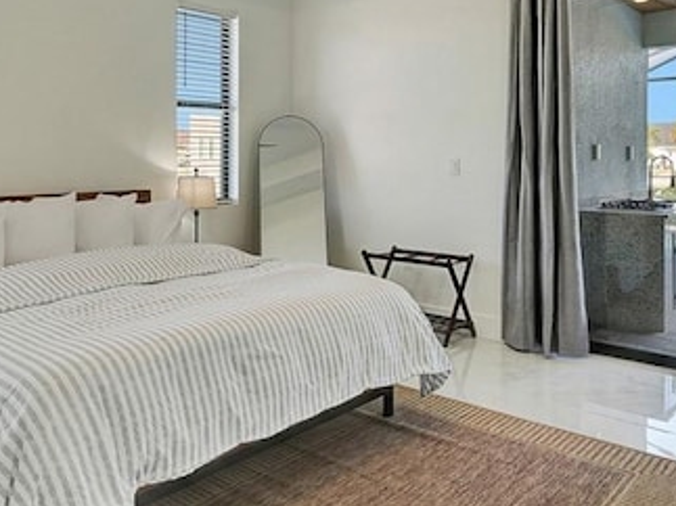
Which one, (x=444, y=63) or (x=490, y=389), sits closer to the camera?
(x=490, y=389)

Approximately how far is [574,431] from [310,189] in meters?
2.85

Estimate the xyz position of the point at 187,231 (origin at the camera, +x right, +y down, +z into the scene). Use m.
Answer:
(-1.12, -0.17, 4.81)

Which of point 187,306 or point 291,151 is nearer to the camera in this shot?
point 187,306

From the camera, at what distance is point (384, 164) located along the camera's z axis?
5.28m

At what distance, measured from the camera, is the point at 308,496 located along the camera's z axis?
258 cm

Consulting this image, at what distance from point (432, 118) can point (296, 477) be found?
308cm

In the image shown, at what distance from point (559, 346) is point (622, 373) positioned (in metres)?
0.39

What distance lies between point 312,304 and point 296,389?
369 mm

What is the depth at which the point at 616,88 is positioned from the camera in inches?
175

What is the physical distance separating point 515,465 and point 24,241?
8.65 ft

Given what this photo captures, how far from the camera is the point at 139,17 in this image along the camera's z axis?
437 centimetres

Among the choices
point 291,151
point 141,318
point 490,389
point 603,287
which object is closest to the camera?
point 141,318

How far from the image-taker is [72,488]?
1.79 m

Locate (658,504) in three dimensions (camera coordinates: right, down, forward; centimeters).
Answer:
(114, 90, 269)

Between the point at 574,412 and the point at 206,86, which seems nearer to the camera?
the point at 574,412

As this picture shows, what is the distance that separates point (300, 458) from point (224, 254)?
1223mm

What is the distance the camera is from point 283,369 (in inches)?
101

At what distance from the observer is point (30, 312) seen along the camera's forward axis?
2.49 m

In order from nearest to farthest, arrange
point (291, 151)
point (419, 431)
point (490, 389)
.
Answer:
point (419, 431) < point (490, 389) < point (291, 151)

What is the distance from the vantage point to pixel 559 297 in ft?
14.7

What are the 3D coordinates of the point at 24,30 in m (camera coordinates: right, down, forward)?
(-1.90, -1.35, 3.72)

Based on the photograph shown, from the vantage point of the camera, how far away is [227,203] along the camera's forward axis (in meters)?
5.28
